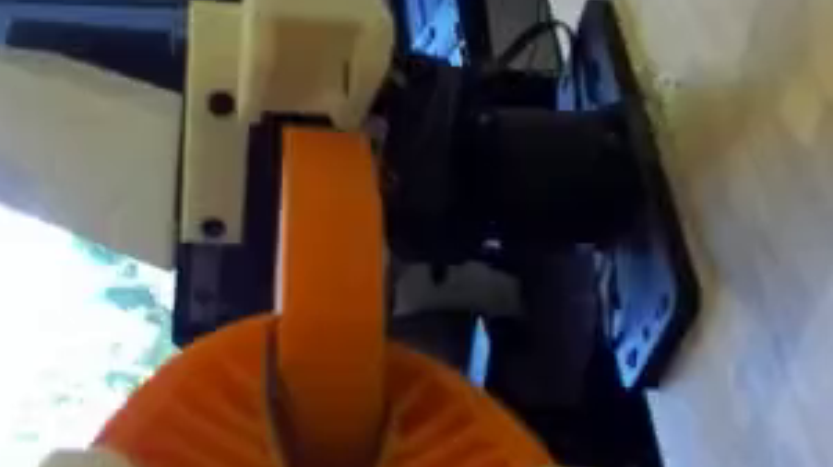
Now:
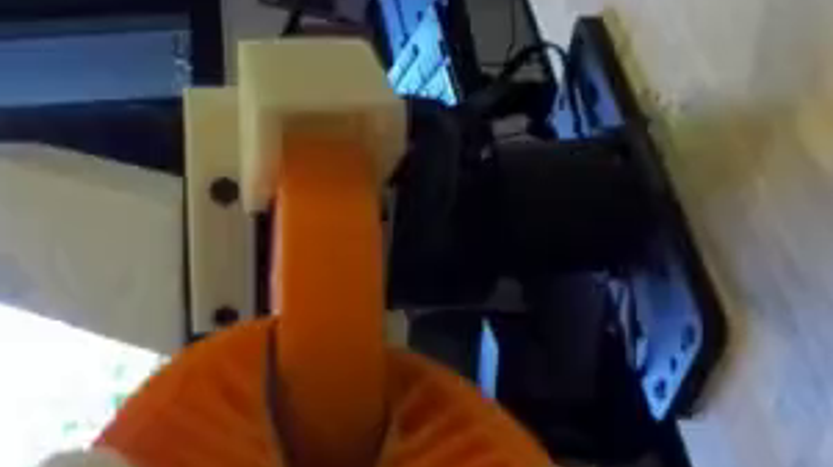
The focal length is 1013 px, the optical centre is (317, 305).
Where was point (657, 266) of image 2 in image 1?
[640, 240]
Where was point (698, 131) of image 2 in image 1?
[690, 107]
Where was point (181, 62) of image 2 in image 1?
hidden
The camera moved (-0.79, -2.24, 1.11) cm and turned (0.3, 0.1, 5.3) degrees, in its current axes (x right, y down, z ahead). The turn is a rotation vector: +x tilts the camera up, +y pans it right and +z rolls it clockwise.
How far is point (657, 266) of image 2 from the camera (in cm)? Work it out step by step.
Match in image 1: (640, 240)
Lens distortion: small
With the camera's turn undone = (640, 240) rotated by (-0.3, -0.1, -5.3) degrees = (631, 216)
Disparity in y = 216 − 266 = -50 px
Pixels from centre = 216 − 305 = -89 px
Depth = (focal length × move down − pixels from centre × move ahead) / disparity = (1013 × (-2.24) − (-89) × 1.11) / (-50) = (-2269.12 − (-98.79)) / (-50) = -2170.33 / (-50) = 43.4 cm
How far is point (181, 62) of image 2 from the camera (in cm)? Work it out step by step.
Match in image 1: hidden, so can't triangulate
Estimated depth ≈ 263.7 cm
